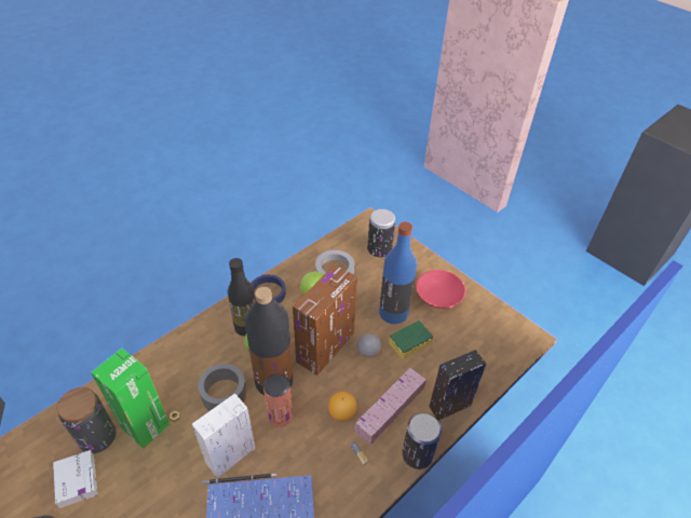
(1) Out of the bottle at x=398, y=278 and the box at x=131, y=397, which one is the farther away? Return JSON.
Solution: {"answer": "bottle"}
(2) what is distance between the sponge at x=410, y=339 and the bottle at x=398, y=278
Give it in metres. Return JSON.
Solution: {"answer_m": 0.16}
(3) Which object lies further away from the lens, the sponge at x=410, y=339 or the can at x=421, y=440? Return JSON.
Solution: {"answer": "sponge"}
(4) How far is it from the can at x=421, y=440 over to the box at x=131, y=397, in metres? Return JSON.
Solution: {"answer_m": 0.55}
(5) What is the distance between the camera and the spot at pixel x=344, y=417, in metres? Return JSON.
Solution: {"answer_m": 1.21}
(6) Give me the difference in range between the spot at pixel x=123, y=268 and the spot at pixel x=144, y=427, the first being farther. Give it in metres. Return JSON.
Solution: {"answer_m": 1.22}
(7) Quick one: depth of the spot at pixel x=438, y=264, in metres? Return JSON.
Solution: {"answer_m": 1.57}
(8) Checking: how far is the spot at pixel x=313, y=386 from the spot at pixel x=123, y=268, in metres? Return JSON.
Solution: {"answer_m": 1.39}
